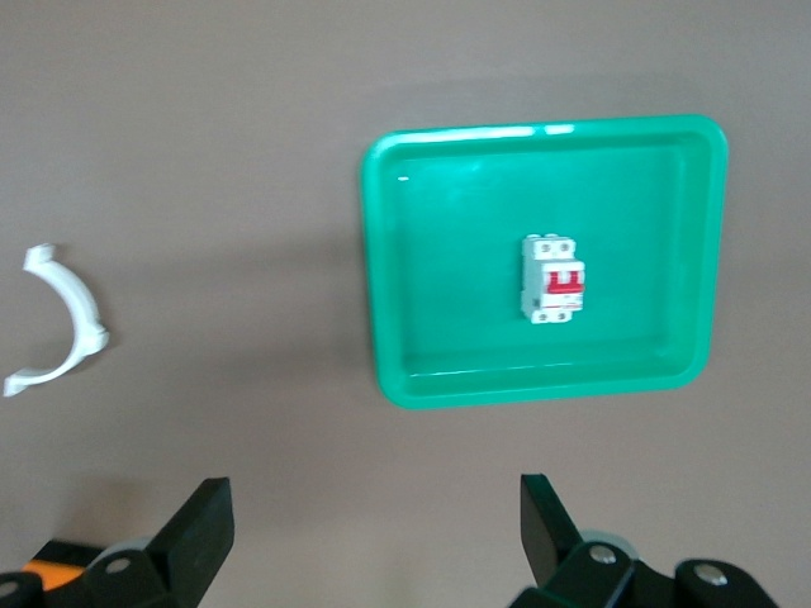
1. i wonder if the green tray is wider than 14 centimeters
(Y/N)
Y
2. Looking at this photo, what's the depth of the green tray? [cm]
Around 47.1 centimeters
